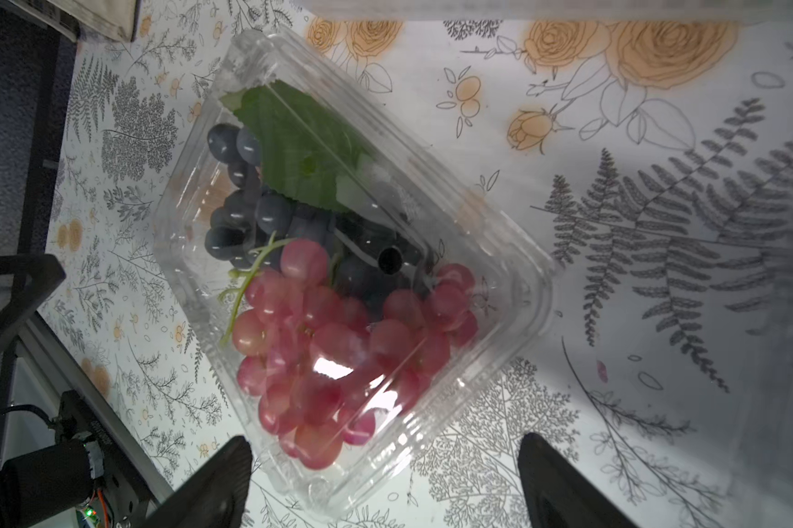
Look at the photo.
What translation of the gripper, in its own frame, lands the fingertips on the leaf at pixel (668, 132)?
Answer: Right: 11.3 cm, then up: 8.1 cm, then forward: 7.2 cm.
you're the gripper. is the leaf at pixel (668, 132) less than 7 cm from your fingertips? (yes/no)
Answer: No.
